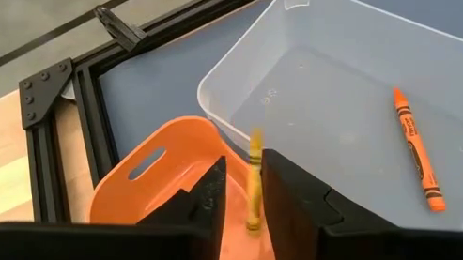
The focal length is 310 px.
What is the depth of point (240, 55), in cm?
23.4
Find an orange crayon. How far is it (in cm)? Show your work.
Position in the image: (433, 193)
Endpoints: (394, 89), (439, 211)
Apparent size = sqrt((439 - 394)^2 + (211 - 89)^2) = 130 px
Actual size ≈ 9.2 cm
Distance from the camera = focal length * actual size / apparent size = 310 * 9.2 / 130 = 21.9 cm
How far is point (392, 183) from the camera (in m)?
0.214
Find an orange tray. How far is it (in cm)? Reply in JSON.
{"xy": [126, 198], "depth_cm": 21.9}
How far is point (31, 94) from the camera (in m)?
0.306
